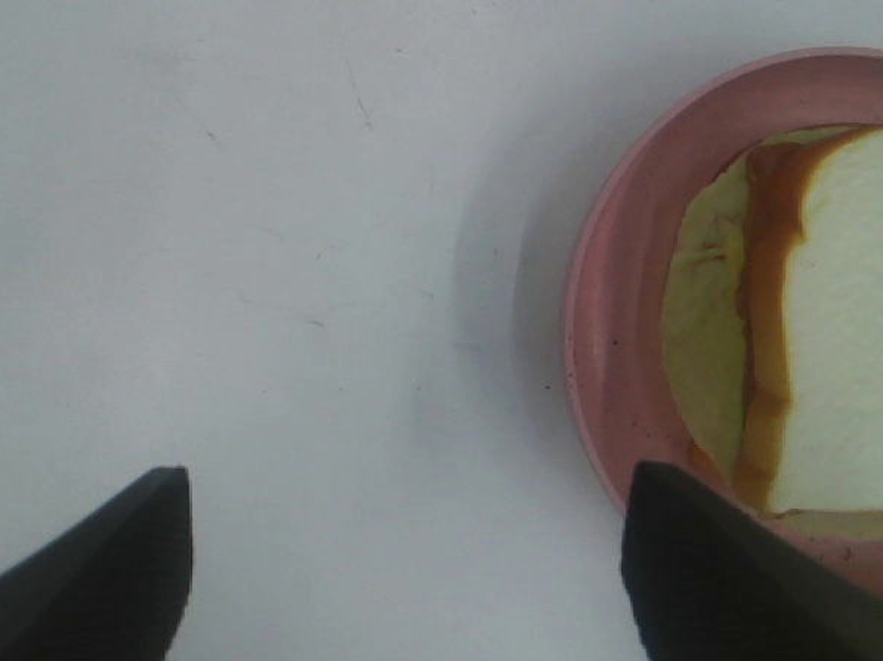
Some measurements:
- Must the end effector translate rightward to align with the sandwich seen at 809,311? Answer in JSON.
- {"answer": true}
